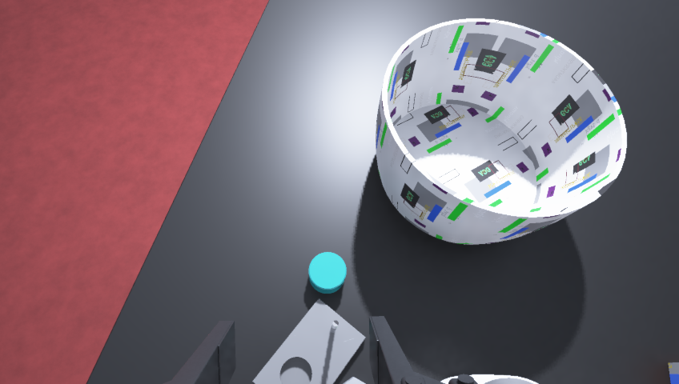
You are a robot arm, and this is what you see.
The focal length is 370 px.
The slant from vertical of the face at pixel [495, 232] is 4°.
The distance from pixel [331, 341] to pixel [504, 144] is 0.28 metres.
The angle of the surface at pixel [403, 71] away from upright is 3°.
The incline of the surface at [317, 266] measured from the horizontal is 0°.
